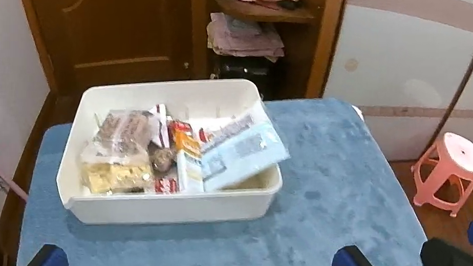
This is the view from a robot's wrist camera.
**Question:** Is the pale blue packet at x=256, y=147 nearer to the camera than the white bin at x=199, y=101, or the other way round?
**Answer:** the pale blue packet

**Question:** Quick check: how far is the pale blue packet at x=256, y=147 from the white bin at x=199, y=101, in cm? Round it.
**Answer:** approximately 19 centimetres

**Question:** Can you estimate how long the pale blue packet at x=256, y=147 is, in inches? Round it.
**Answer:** approximately 5 inches

